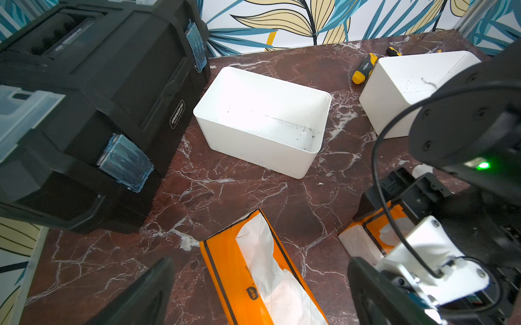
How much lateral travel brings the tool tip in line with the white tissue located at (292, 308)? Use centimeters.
Right: 3.4 cm
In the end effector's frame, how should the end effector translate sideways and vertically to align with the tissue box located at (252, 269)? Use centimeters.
Left: 0.9 cm; down: 10.6 cm
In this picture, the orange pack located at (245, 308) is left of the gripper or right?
Left
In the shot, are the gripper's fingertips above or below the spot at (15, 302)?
Above
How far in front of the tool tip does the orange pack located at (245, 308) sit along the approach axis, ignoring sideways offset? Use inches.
1.7 in
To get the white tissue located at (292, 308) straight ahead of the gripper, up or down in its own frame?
Down
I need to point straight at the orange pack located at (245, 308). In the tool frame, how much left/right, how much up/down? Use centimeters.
Left: 1.6 cm; down: 12.7 cm
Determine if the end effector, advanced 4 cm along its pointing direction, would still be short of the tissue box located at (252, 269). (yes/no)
Yes
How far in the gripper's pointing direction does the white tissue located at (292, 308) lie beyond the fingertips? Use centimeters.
4.4 cm
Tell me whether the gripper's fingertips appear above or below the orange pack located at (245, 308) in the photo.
Above
